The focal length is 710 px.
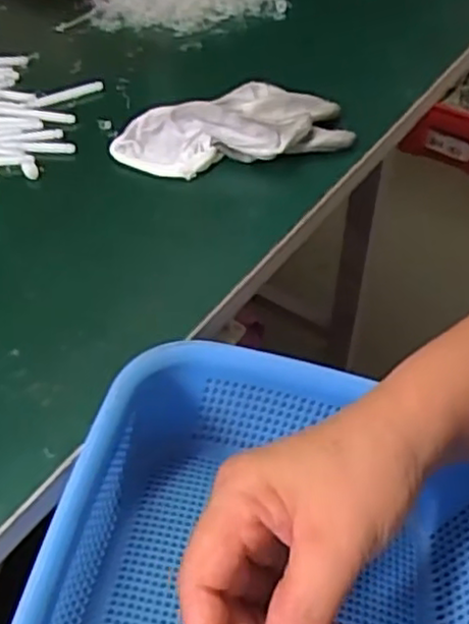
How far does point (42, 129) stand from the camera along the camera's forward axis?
50.4 cm

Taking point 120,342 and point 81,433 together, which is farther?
point 120,342

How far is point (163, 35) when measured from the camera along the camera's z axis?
591 mm

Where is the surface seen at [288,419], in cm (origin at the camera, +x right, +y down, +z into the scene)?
(2.9, 6.0, 39.6)

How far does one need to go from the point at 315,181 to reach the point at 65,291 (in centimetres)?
17.7

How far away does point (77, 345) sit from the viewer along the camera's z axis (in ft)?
1.240

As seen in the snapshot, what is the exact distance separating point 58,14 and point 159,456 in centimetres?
41.0

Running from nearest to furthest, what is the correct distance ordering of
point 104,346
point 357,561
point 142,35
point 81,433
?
point 357,561, point 81,433, point 104,346, point 142,35

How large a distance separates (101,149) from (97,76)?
0.086m

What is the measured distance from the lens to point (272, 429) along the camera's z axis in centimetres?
40.0

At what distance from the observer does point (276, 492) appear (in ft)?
0.911

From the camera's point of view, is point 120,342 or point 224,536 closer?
point 224,536

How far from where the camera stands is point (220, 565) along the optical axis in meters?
0.270

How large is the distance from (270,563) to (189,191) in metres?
0.252

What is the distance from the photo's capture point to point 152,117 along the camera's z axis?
0.472 metres

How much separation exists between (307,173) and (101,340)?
184 millimetres

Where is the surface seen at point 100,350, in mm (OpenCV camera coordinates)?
(-71, 21, 375)

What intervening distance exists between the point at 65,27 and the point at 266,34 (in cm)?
16.9

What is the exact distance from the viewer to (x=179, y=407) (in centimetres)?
39.1

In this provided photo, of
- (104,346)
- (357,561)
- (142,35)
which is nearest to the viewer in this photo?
(357,561)

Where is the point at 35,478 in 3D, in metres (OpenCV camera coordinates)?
(-0.092, 0.078, 0.327)

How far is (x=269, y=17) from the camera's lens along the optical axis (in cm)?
60.2
